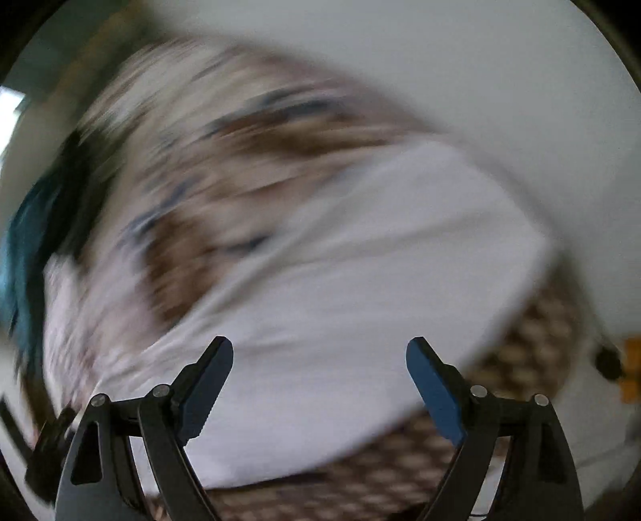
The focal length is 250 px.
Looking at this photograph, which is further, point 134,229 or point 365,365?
point 134,229

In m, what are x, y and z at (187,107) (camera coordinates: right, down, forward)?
(-0.182, -0.235, 0.255)

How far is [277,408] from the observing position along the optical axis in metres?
0.193

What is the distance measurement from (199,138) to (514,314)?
370mm

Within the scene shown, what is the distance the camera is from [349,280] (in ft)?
0.635

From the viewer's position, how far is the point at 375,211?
0.636ft

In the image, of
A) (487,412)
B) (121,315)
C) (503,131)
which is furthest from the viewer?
(121,315)

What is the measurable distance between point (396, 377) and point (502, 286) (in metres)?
0.112

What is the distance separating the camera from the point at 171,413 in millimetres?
60

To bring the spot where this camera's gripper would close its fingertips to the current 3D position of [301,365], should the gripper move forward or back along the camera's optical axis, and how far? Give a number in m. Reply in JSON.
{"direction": "forward", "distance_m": 0.065}

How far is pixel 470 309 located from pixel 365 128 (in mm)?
183

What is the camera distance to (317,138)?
0.211m

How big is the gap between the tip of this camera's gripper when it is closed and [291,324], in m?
0.075

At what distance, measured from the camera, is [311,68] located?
0.221 meters

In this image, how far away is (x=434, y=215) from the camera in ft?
0.599

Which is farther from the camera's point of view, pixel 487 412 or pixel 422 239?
pixel 422 239

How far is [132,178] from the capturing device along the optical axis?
0.261 meters

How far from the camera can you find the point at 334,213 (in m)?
0.201

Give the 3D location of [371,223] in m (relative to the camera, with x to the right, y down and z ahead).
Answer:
(0.044, -0.041, 0.194)

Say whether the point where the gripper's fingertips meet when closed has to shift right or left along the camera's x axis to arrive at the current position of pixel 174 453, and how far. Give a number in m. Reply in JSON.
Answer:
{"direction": "left", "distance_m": 0.037}

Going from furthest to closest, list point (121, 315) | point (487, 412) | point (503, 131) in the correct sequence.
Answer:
point (121, 315) → point (503, 131) → point (487, 412)

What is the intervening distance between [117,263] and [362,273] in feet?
0.997

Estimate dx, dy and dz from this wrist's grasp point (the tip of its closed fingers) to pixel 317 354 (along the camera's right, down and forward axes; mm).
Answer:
(0, 28, 63)

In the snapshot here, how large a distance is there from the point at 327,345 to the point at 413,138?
19.7 cm

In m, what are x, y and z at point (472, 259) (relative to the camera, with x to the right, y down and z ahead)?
(0.124, -0.012, 0.170)

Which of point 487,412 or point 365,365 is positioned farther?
point 365,365

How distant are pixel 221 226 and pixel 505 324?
26.5cm
